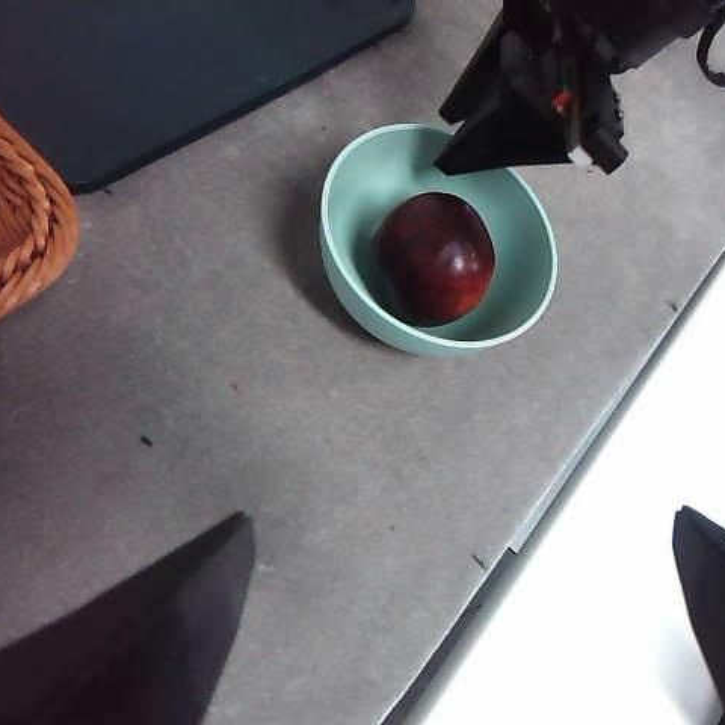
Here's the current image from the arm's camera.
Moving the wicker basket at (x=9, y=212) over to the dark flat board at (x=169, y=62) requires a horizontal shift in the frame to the right.
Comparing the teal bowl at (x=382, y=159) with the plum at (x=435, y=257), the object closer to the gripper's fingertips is the plum.
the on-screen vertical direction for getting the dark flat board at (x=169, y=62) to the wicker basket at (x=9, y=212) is down
